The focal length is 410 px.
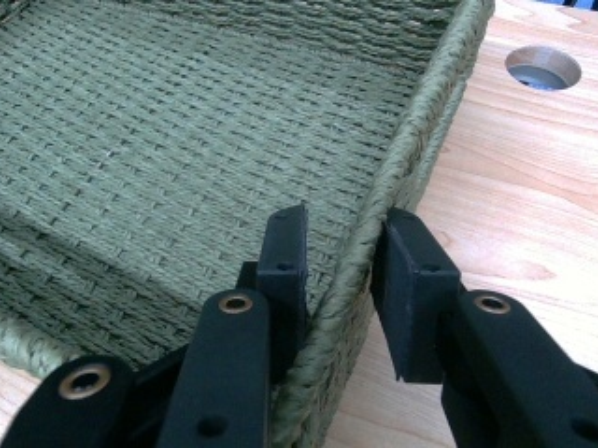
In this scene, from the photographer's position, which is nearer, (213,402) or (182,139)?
(213,402)

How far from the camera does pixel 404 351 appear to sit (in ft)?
0.265

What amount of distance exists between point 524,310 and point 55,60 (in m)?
0.361

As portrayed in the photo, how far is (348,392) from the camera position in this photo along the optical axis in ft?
0.569

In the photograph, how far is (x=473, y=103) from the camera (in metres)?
0.264

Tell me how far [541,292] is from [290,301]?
16.5cm

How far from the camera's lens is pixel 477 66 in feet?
0.934

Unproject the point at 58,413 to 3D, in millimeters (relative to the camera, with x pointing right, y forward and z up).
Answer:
(-31, 52, -24)

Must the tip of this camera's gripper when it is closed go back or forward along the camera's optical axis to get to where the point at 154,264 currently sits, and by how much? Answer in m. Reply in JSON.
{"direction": "forward", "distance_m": 0.099}

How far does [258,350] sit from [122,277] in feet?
0.553

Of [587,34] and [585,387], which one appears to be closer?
[585,387]

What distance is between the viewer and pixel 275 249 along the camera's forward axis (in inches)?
3.39

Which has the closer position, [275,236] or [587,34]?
[275,236]

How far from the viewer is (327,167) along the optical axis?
242 millimetres

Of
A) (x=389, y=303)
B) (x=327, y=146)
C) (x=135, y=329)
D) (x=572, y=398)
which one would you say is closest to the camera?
(x=572, y=398)

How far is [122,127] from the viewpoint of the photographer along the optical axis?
0.267 m

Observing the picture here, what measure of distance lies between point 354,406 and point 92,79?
11.16 inches

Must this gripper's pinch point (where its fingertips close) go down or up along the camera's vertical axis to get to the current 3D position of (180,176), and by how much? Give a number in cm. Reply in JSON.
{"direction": "up", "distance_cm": 3.5}

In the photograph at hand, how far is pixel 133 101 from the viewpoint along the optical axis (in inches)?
11.05

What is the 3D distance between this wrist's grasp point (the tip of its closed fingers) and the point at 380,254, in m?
0.016

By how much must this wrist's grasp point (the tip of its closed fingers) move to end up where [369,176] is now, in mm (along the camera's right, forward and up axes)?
(32, 125, 34)

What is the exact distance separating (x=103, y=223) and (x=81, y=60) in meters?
0.162

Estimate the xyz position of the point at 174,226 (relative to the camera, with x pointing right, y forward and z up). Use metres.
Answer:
(-0.068, 0.224, -0.002)

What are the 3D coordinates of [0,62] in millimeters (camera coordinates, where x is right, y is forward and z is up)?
(-231, 312, 125)

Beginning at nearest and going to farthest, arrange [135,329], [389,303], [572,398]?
[572,398] < [389,303] < [135,329]

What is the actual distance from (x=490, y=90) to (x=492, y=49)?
4.7 cm

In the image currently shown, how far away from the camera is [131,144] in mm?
258
